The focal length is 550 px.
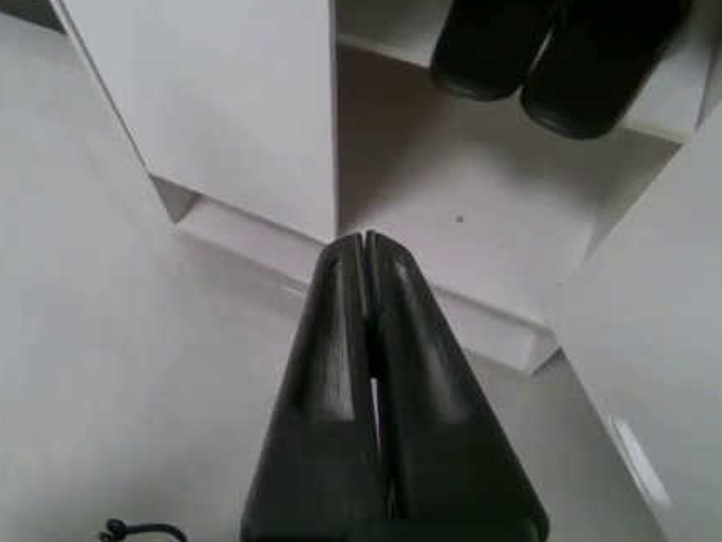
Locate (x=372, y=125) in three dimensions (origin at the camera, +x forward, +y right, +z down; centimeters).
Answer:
(75.6, 1.4, -19.7)

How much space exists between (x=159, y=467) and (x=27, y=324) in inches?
12.17

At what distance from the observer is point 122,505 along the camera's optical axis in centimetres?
70.7

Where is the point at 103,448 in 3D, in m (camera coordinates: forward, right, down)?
(0.737, -0.355, 0.244)

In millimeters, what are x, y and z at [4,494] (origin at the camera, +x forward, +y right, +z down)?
(710, -481, 301)

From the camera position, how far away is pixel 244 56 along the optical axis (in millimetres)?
479

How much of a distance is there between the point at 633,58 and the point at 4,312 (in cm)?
87.9

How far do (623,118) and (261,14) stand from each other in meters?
0.30

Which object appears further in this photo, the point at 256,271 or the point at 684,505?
the point at 256,271

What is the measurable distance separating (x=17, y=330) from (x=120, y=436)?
241 mm

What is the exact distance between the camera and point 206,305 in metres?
0.82

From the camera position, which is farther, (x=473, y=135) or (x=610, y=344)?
(x=473, y=135)

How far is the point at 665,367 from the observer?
47.2 cm

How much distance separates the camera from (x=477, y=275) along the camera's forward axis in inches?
26.41

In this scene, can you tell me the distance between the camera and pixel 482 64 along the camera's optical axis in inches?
18.84

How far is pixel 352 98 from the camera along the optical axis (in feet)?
2.54

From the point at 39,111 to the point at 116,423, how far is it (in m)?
0.61

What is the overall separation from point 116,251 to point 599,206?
0.70 meters

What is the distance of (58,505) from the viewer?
705mm

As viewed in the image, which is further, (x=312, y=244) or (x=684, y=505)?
(x=312, y=244)

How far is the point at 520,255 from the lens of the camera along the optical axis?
2.229ft
